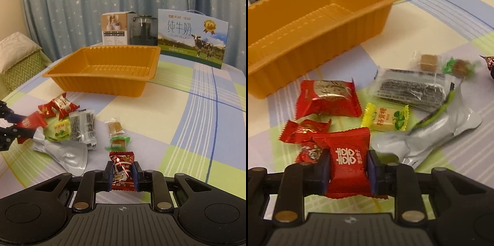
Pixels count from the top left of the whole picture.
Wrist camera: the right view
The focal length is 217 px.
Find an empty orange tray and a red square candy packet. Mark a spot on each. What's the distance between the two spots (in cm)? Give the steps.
Empty orange tray: pixel (286, 57), depth ≈ 23.7 cm
Red square candy packet: pixel (347, 165), depth ≈ 13.4 cm
Gap in the image plane ≈ 11.5 cm
Depth gap = 23.7 - 13.4 = 10.3 cm
Total distance = √(gap in the image plane² + depth gap²) = √(11.5² + 10.3²) = 15.4 cm
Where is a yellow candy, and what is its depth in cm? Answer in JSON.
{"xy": [385, 118], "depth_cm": 20.3}
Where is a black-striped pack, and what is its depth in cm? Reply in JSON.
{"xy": [411, 89], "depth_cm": 21.0}
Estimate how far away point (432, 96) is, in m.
0.201
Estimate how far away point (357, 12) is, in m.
0.251
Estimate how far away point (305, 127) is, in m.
0.201
